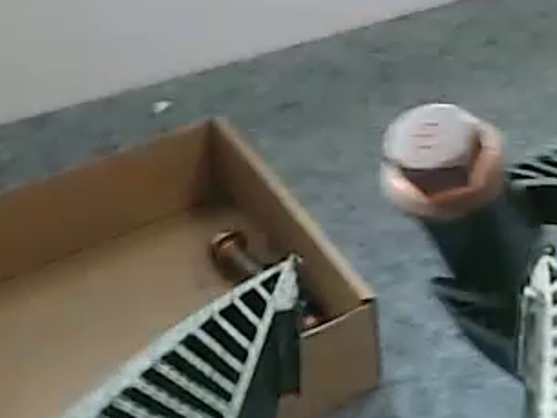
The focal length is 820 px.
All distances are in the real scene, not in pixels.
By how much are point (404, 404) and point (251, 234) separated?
12.3cm

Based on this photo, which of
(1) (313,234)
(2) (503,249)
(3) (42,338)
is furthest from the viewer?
(3) (42,338)

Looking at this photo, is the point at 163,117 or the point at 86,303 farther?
the point at 163,117

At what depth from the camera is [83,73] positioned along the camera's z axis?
1.741ft

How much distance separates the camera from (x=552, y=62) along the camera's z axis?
49.8 centimetres

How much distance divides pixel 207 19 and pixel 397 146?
424 millimetres

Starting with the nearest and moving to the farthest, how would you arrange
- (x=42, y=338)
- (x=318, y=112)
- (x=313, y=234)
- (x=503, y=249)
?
(x=503, y=249) < (x=313, y=234) < (x=42, y=338) < (x=318, y=112)

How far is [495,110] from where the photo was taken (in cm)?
47.0

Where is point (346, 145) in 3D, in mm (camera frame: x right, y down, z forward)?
(38, -36, 467)

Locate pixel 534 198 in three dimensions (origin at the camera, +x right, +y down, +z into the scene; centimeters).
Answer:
(4.8, -0.2, 15.3)

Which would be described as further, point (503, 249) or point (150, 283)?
point (150, 283)

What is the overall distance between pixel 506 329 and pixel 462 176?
0.033 meters

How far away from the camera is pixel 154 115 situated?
0.518 meters

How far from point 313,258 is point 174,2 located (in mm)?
247

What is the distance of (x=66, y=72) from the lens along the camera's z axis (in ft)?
1.728

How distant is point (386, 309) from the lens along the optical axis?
0.370 metres

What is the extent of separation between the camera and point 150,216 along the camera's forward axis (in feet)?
1.421

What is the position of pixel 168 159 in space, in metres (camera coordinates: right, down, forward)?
(-0.055, -0.025, 0.419)

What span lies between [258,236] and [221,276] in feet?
0.093

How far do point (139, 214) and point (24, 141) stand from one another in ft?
0.418

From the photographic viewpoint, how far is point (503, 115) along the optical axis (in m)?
0.465

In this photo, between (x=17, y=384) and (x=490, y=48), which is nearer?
(x=17, y=384)

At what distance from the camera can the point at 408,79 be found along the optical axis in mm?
507
